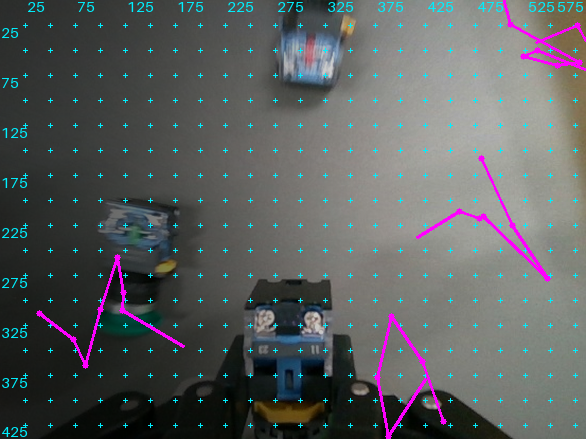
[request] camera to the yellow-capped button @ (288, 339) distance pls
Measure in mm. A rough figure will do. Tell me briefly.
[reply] The depth is 134mm.
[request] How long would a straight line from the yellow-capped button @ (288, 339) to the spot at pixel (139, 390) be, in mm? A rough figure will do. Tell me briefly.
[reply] Roughly 206mm in a straight line.
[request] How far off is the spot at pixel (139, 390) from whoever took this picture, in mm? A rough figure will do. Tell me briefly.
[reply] About 290mm from the camera.
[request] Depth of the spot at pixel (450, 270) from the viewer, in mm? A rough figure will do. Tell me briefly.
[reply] Maybe 279mm.
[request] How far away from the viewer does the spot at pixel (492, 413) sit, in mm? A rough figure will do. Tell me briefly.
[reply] It's about 299mm away.
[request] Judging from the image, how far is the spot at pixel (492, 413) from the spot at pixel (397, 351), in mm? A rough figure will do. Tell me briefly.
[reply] That's roughly 91mm.
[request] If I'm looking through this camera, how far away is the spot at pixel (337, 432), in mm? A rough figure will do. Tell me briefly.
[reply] Estimated at 91mm.
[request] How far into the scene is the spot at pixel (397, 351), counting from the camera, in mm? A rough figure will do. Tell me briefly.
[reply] The camera is 289mm from the spot at pixel (397, 351).
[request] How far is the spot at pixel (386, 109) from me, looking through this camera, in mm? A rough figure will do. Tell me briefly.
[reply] Maybe 260mm.
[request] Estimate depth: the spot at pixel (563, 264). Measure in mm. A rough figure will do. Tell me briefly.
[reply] Approximately 279mm.
